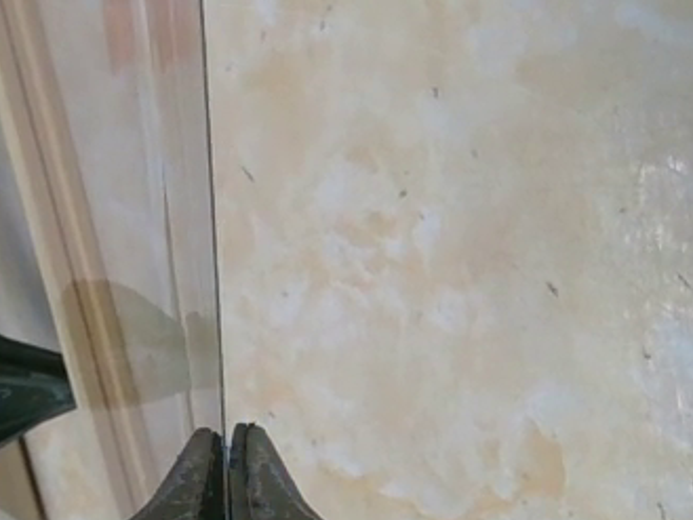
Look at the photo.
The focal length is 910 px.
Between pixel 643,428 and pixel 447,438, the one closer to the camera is pixel 643,428.
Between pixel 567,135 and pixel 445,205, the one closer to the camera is pixel 567,135.
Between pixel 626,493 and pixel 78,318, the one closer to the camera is pixel 626,493.
